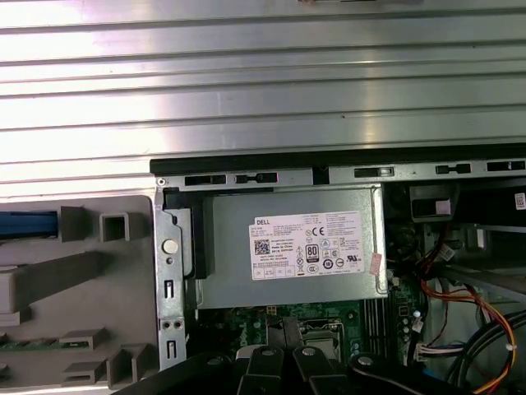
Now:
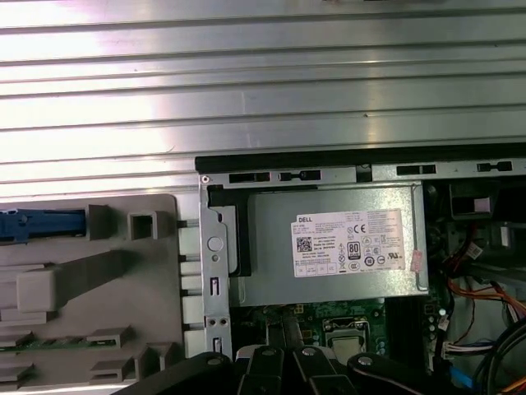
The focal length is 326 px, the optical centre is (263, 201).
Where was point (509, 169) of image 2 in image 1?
[468, 171]
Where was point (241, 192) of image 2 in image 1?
[197, 195]
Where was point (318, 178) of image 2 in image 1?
[274, 180]
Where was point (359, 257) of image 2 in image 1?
[317, 259]
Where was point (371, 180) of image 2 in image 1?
[328, 183]
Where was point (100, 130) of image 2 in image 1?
[76, 131]
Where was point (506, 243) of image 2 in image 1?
[482, 245]
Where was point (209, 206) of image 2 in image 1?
[164, 209]
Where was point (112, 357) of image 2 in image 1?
[85, 359]
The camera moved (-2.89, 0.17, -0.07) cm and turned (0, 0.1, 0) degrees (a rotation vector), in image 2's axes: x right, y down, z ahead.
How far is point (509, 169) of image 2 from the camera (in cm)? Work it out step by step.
In image 1: (468, 171)
Lens distortion: small
Without the rotation = (468, 171) rotated by (0, -0.1, 0) degrees = (467, 171)
Shift in x = 467 - 509 = -42 px
Pixels from centre = 467 - 263 = 204 px
Depth = (focal length * move right - pixels from centre * move ahead) / shift = (326 * (-2.89) - 204 * (-0.07)) / (-42) = (-942.14 - (-14.28)) / (-42) = -927.86 / (-42) = 22.1 cm
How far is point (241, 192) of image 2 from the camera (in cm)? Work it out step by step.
In image 1: (197, 195)
Lens distortion: small
Without the rotation = (197, 195) rotated by (0, -0.1, 0) degrees = (196, 195)
Shift in x = 196 - 241 = -45 px
Pixels from centre = 196 - 263 = -67 px
Depth = (focal length * move right - pixels from centre * move ahead) / shift = (326 * (-2.89) - (-67) * (-0.07)) / (-45) = (-942.14 - 4.69) / (-45) = -946.83 / (-45) = 21.0 cm
